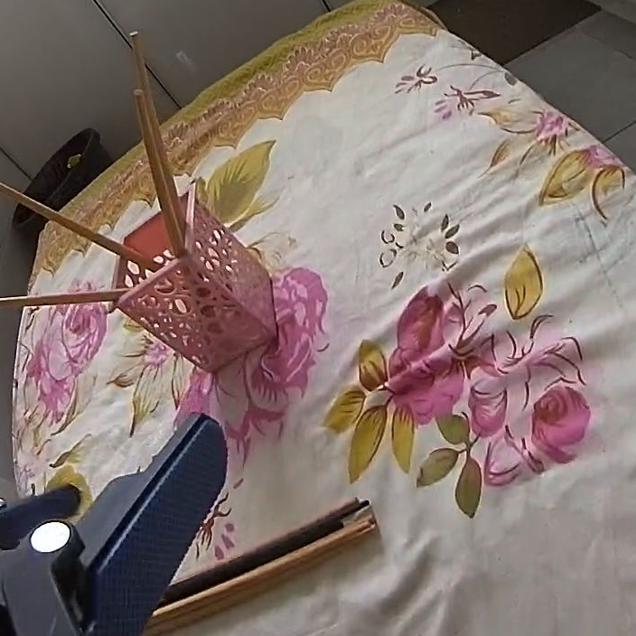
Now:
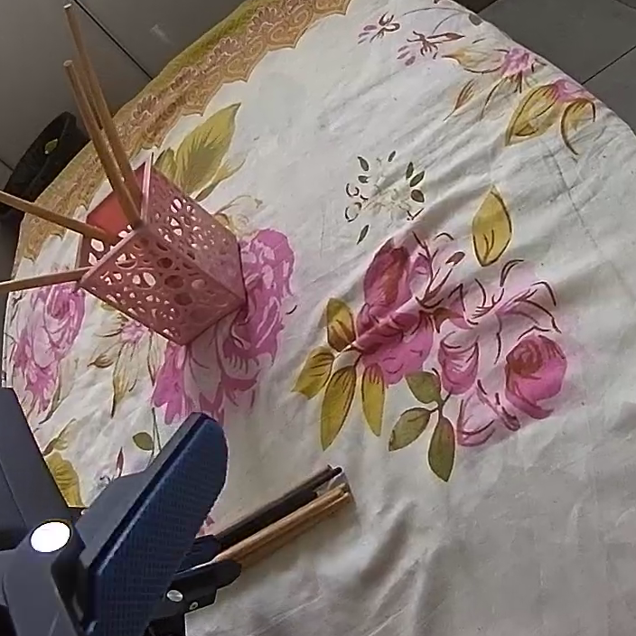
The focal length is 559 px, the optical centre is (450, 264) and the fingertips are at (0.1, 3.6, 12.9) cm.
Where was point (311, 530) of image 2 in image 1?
[334, 558]
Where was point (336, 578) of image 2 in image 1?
[358, 605]
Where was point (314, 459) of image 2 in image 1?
[341, 491]
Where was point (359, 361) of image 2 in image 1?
[390, 401]
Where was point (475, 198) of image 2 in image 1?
[508, 254]
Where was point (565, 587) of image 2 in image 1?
[580, 618]
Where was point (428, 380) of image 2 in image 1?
[458, 423]
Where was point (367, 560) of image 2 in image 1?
[389, 589]
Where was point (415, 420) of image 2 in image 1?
[443, 459]
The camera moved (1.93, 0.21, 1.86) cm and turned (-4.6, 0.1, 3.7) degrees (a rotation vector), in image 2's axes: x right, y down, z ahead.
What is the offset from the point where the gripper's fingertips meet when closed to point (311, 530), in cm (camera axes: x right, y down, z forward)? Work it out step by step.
Same point in image 1: (334, 558)
Lens distortion: too large to triangulate
Estimated depth ≈ 26.2 cm
Right of the camera ≈ -7.3 cm
Down from the camera ≈ 13.9 cm
From the fingertips = (right, down, depth) − fingertips = (-7.3, 13.9, 26.2) − (0.1, 3.6, 12.9) = (-7.4, 10.3, 13.3) cm
Between the fingers? no
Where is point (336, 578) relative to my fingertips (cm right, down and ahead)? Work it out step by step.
Same point in image 1: (358, 605)
Lens distortion: too large to triangulate
Estimated depth ≈ 24.2 cm
Right of the camera ≈ -5.7 cm
Down from the camera ≈ 15.6 cm
From the fingertips = (right, down, depth) − fingertips = (-5.7, 15.6, 24.2) − (0.1, 3.6, 12.9) = (-5.8, 12.0, 11.3) cm
Between the fingers? no
